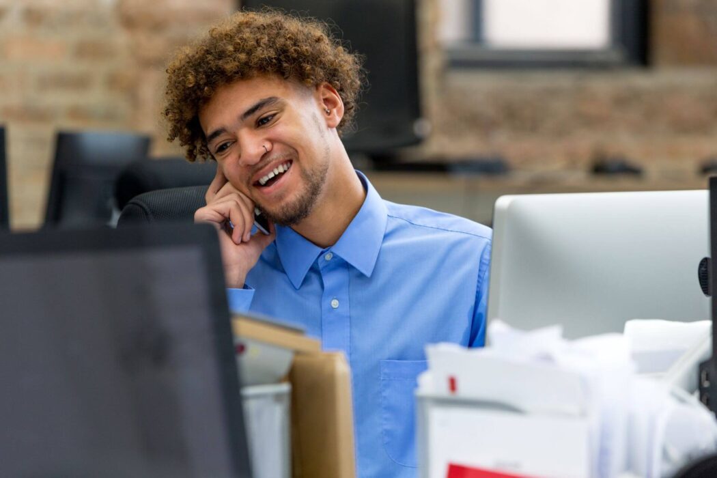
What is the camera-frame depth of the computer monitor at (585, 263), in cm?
232.8
